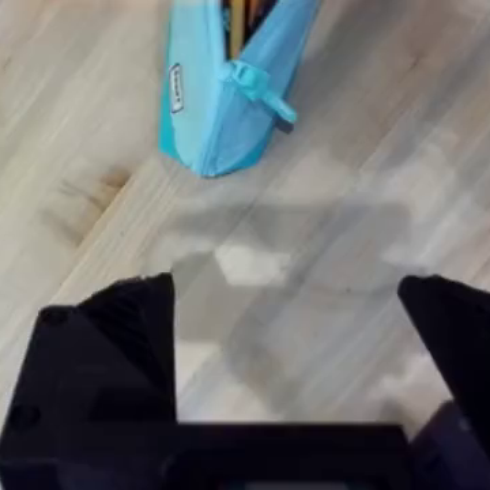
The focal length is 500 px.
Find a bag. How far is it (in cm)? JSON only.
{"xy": [223, 97], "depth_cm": 30.0}
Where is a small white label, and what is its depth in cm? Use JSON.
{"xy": [174, 74], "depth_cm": 35.0}
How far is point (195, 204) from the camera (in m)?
0.391
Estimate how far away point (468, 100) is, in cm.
36.0
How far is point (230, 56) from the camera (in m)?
0.345
